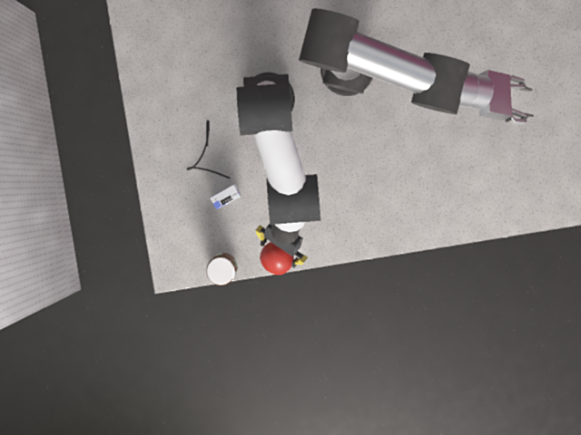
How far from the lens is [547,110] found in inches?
131.56

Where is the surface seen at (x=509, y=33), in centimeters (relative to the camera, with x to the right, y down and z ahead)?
(53.0, -44.6, 333.7)

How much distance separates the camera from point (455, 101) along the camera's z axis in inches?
112.50

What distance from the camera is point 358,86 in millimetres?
3212

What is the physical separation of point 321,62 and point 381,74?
0.463ft

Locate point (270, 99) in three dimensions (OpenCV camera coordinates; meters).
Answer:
(-0.038, -0.232, 2.708)

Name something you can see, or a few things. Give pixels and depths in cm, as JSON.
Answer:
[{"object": "jar", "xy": [221, 268], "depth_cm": 320.1}]

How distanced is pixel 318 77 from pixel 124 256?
121.1 centimetres

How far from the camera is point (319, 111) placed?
334.4 centimetres

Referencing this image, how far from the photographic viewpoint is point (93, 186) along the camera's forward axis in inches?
169.03

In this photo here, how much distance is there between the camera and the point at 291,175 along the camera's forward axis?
2788 mm

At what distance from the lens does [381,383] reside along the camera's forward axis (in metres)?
4.305

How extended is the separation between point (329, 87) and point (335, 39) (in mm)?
556

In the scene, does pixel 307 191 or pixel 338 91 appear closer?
pixel 307 191

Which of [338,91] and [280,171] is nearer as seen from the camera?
[280,171]

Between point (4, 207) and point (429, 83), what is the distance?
3.779 feet

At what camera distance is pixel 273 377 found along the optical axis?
14.127ft

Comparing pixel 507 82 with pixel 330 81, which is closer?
pixel 507 82
